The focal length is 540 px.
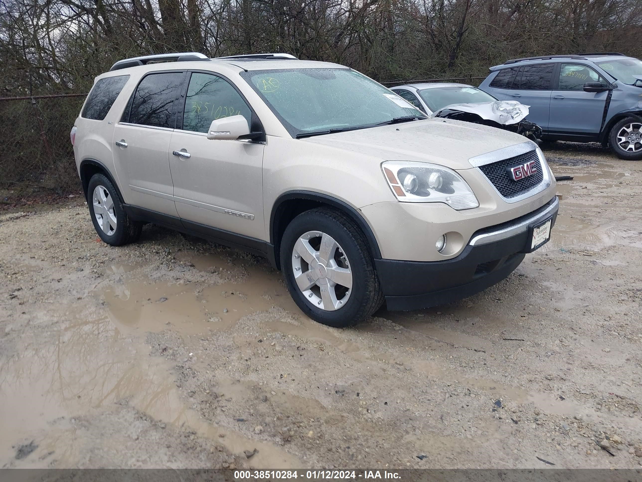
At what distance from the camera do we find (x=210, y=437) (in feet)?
8.73

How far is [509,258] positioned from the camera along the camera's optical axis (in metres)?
3.55

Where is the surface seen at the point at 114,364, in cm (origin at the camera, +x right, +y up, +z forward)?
(-130, -78, 339)

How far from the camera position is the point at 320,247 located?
355 centimetres

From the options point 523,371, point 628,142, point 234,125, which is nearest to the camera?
point 523,371

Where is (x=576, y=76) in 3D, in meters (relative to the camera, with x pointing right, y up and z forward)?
(4.58, 2.95, 9.63)

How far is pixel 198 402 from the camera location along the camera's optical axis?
2945 millimetres

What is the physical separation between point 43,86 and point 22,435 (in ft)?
28.5

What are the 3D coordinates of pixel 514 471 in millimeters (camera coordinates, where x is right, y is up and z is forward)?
(845, -1007, 2346)

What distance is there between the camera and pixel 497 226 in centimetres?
334

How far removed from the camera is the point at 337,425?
271cm

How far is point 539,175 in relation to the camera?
3828 millimetres

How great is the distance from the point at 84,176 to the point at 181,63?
1.98m

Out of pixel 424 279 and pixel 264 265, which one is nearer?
pixel 424 279

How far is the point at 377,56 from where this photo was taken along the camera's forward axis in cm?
1410

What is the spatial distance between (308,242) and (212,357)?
976mm

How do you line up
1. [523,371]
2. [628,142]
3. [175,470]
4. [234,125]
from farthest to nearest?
[628,142] > [234,125] > [523,371] > [175,470]

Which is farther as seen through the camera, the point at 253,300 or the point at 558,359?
the point at 253,300

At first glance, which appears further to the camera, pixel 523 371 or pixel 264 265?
pixel 264 265

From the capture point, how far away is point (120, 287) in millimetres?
4652

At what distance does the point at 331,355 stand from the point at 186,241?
297 cm

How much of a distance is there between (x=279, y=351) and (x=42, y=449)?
1.40 metres

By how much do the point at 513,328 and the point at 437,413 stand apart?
1.12 metres
